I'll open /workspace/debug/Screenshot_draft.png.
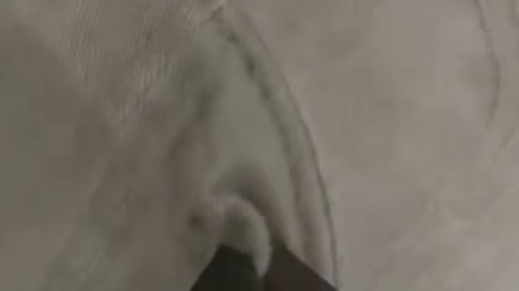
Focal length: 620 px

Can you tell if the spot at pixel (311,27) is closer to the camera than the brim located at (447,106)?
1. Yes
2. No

1

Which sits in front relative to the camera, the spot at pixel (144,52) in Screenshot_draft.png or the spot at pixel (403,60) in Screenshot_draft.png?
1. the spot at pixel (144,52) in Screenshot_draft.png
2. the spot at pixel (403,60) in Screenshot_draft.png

1

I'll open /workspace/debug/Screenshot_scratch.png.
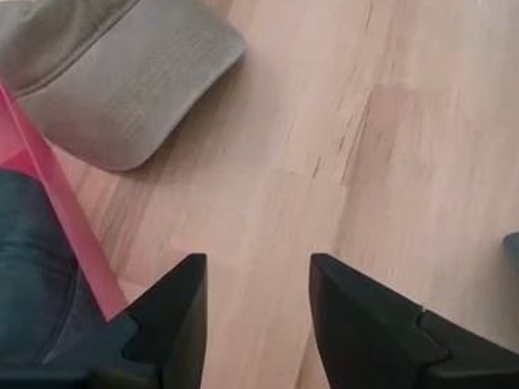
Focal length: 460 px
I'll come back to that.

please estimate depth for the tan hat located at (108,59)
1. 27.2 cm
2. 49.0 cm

1

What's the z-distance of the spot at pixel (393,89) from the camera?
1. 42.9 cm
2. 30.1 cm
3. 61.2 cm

2

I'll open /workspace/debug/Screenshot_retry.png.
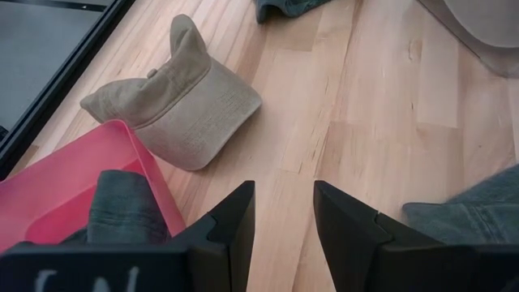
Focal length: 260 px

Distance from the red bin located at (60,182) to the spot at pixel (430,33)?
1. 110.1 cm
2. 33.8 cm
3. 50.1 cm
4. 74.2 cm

3

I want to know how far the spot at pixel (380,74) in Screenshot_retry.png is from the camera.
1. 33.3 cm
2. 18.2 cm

1

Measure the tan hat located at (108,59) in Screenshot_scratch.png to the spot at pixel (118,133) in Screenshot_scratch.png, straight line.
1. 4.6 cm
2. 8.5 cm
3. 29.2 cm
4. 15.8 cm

1

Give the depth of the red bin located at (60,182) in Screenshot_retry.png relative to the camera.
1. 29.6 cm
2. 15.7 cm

1

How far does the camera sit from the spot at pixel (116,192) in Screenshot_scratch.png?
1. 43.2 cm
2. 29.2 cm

2

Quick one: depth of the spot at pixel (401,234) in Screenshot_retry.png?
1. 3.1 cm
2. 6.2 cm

2

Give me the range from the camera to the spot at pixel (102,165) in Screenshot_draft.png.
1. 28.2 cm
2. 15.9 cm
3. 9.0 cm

2

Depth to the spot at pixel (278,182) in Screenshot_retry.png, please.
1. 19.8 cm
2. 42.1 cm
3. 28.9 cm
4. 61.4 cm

3

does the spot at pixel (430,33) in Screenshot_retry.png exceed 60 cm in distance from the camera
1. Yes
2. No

2

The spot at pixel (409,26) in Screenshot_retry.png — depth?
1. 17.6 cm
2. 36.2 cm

2

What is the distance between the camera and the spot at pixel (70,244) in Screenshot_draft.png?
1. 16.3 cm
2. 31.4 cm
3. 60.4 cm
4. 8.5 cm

1

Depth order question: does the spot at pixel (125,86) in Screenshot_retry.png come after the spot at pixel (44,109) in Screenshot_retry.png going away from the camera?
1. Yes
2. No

2

